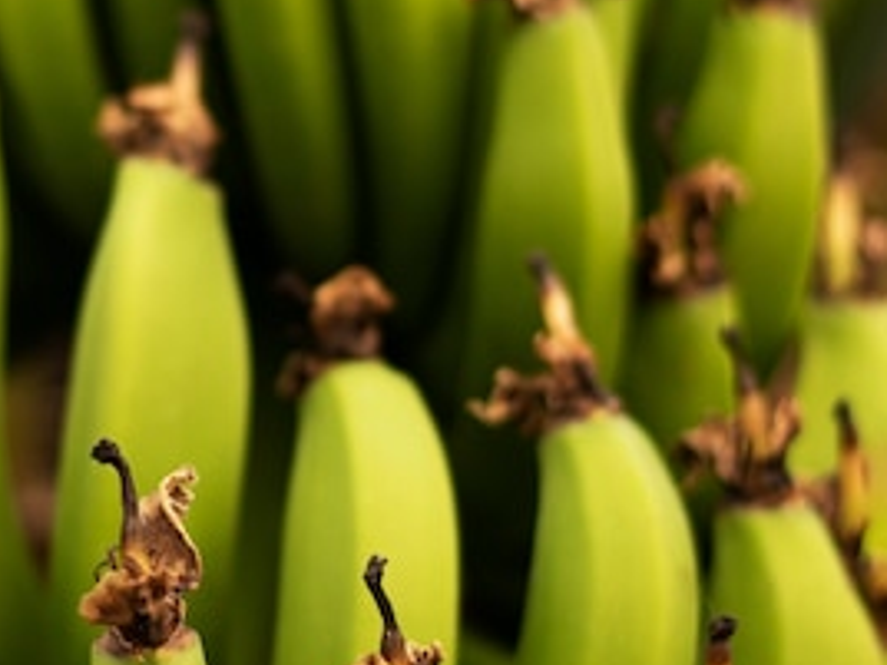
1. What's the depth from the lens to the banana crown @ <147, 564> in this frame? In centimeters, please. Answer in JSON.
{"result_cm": 61.2}
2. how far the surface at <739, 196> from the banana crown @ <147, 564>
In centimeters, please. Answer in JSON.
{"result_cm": 18.1}
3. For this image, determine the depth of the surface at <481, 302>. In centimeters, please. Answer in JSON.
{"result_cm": 73.0}
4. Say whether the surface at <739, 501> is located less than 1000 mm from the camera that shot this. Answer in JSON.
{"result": true}
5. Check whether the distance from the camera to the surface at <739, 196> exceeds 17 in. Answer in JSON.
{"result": true}
